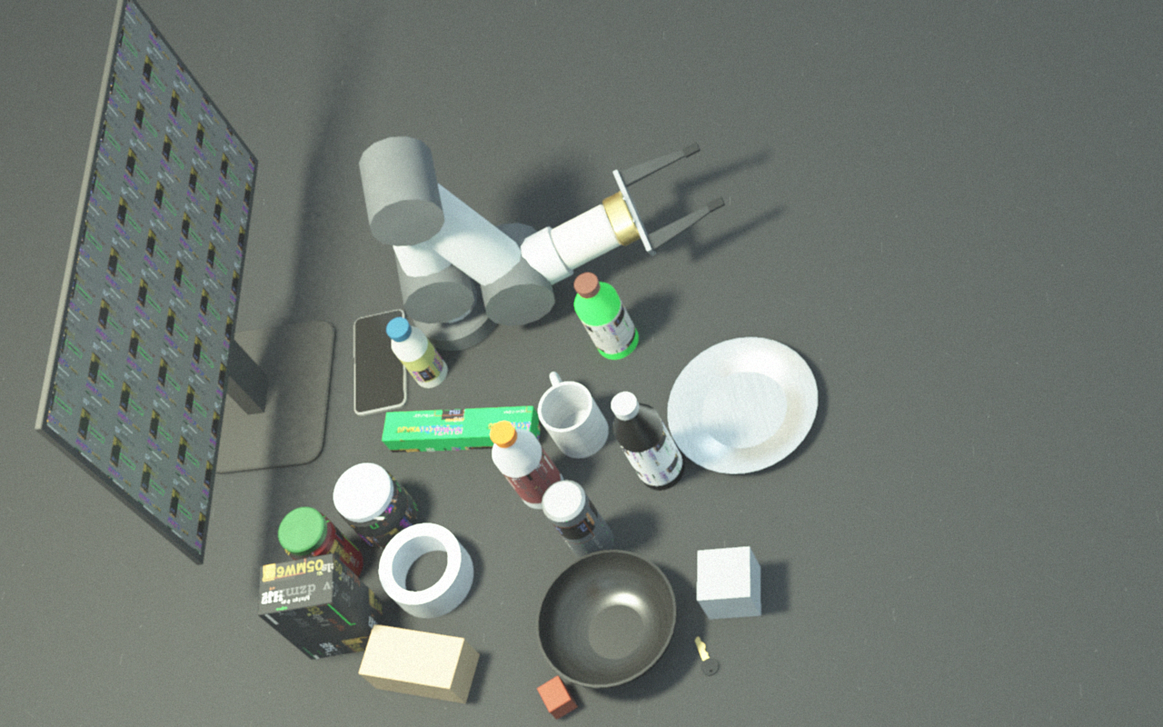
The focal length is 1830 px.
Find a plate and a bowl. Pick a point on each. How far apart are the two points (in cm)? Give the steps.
Plate: at (742, 405), depth ≈ 228.0 cm
Bowl: at (606, 619), depth ≈ 219.3 cm
Difference across the image ≈ 30.6 cm
Depth difference = 228.0 - 219.3 = 8.7 cm
Straight-line distance = sqrt(difference across the image^2 + depth difference^2) = sqrt(30.6^2 + 8.7^2) = 31.8 cm
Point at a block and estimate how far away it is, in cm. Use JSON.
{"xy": [557, 697], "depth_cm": 213.5}
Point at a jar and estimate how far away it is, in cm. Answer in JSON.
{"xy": [317, 538], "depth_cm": 222.1}
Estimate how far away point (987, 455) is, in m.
2.157
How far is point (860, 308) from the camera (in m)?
2.302
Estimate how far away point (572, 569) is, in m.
2.194
